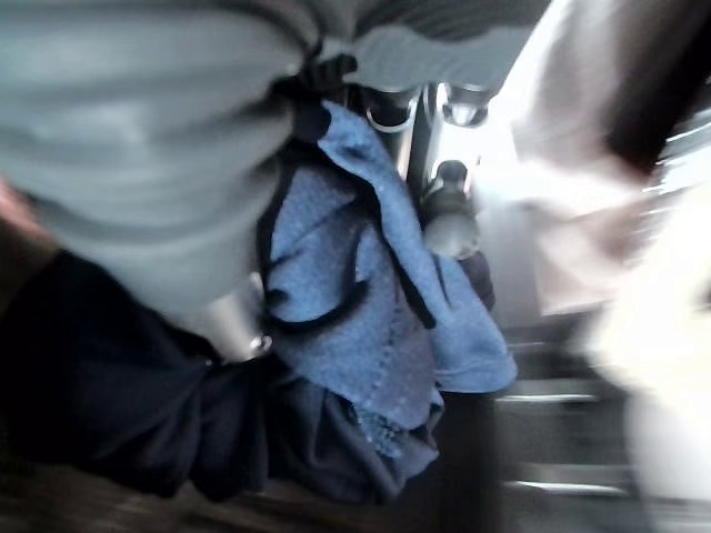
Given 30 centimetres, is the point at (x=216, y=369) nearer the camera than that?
Yes
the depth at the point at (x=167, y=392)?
9.8 centimetres
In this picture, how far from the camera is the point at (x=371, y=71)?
6.4 centimetres
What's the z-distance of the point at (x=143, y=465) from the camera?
9.9 centimetres
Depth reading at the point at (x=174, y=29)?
3.9 centimetres
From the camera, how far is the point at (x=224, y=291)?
8.6 centimetres
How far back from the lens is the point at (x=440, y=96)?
8.8 centimetres
